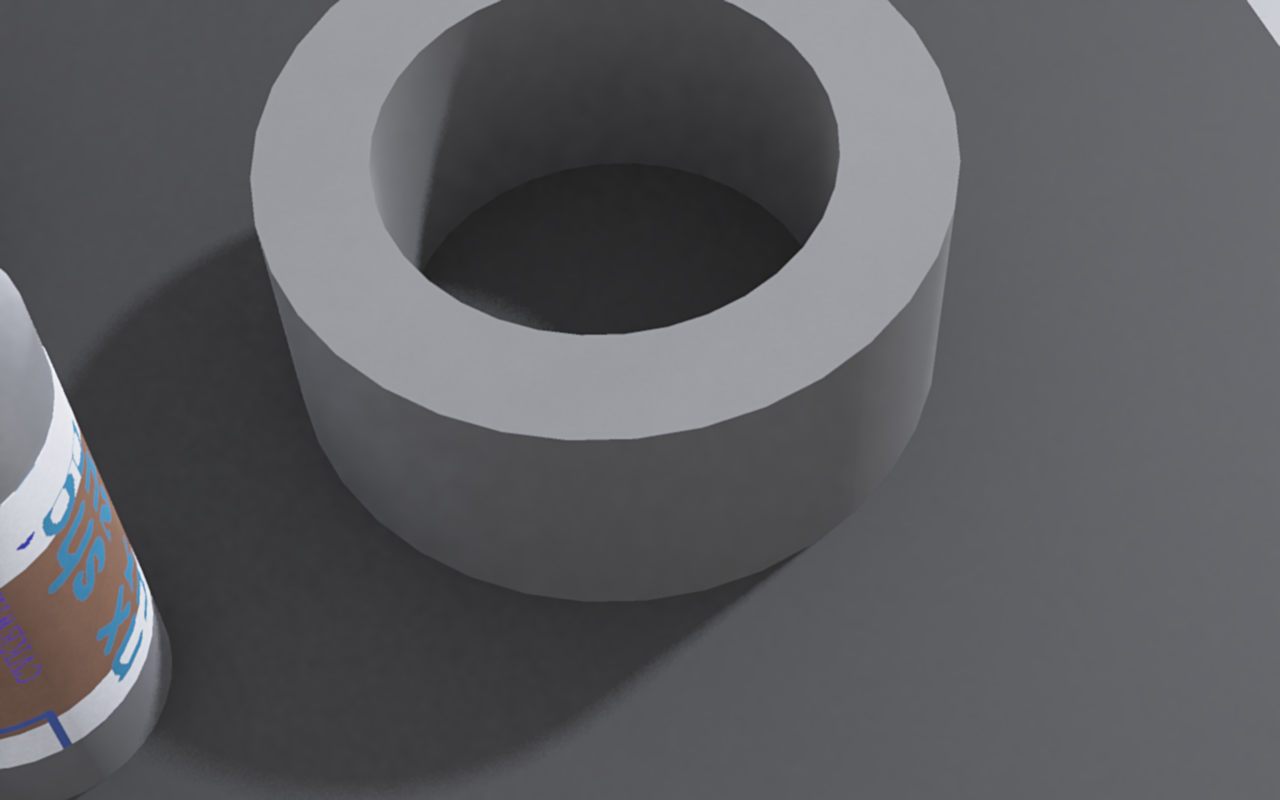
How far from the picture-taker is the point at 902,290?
1.094 feet

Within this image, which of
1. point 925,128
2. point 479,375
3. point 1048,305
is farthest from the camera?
point 1048,305

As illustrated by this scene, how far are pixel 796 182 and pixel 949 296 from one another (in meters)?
0.035

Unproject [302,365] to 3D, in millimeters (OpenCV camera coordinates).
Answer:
(-55, -6, 355)

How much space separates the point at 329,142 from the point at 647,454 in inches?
3.08

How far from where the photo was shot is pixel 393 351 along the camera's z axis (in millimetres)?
330

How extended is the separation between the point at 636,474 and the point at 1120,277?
4.51 inches

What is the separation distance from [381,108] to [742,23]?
63 millimetres

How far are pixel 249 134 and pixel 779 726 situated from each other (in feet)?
0.526

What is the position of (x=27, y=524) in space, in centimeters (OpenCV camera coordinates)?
(-8.2, 1.7, 29.1)

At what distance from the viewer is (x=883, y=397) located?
1.139 feet

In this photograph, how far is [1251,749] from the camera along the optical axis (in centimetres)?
34.0

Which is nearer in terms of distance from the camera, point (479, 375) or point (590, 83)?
point (479, 375)

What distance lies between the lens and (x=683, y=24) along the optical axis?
1.245 ft

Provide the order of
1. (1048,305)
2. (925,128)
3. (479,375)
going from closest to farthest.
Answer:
1. (479,375)
2. (925,128)
3. (1048,305)

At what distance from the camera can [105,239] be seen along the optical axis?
407mm

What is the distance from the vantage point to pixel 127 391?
38.7 centimetres

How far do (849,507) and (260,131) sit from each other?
0.115 metres

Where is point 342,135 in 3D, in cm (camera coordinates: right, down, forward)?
(-4.8, -4.3, 35.5)

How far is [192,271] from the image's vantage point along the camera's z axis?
402 millimetres

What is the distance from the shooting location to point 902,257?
0.337 meters

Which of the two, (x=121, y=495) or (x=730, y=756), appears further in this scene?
(x=121, y=495)
